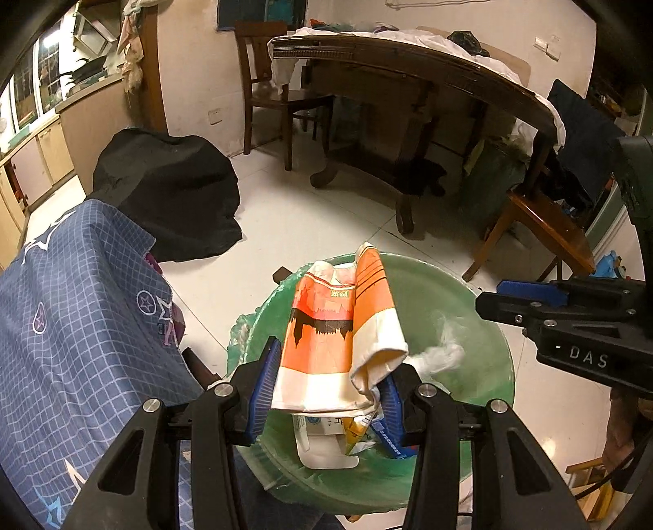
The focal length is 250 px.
**please estimate depth for the spot at (133,169)
A rough figure will do.**
737 mm

**I'm trying to tell which is farther from the camera, the green-lined trash bin seen at (486,391) or the black cover seen at (172,192).**
The black cover

**Compute the depth of the spot at (506,372) in camera coordinates. A rough figure will do.**
176 mm

